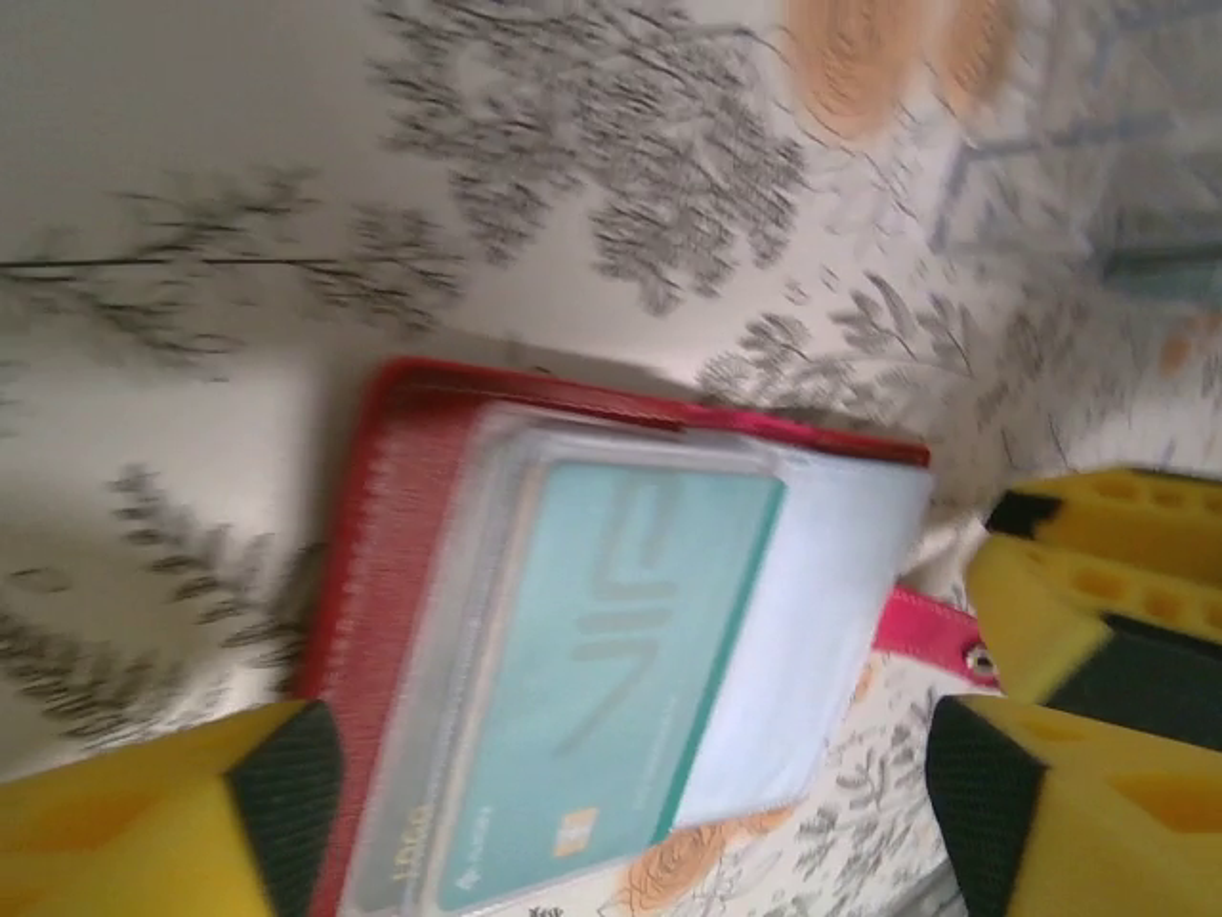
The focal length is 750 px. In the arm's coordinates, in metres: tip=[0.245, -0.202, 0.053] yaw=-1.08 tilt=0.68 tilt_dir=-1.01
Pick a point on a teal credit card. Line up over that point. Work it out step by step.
Teal credit card: pixel (611, 667)
Spot straight below the gripper: (499, 615)
Error right in the picture ≈ 0.021 m
Error up in the picture ≈ -0.020 m
Picture right, in the arm's axes = (cos(yaw), sin(yaw)) = (cos(-1.08), sin(-1.08)) = (0.471, -0.882)
Picture up, in the arm's axes = (-sin(yaw), cos(yaw)) = (0.882, 0.471)
Move = error right × picture right + error up × picture up = 0.021 × (0.471, -0.882) + (-0.020) × (0.882, 0.471) = (-0.008, -0.028) m
Target = tip + move = (0.245, -0.202) + (-0.008, -0.028) = (0.237, -0.230) m
Length of the move = √((-0.008)² + (-0.028)²) = 0.029 m
Already lined up (within 0.02 m)? 0.029 ≥ 0.02, so no
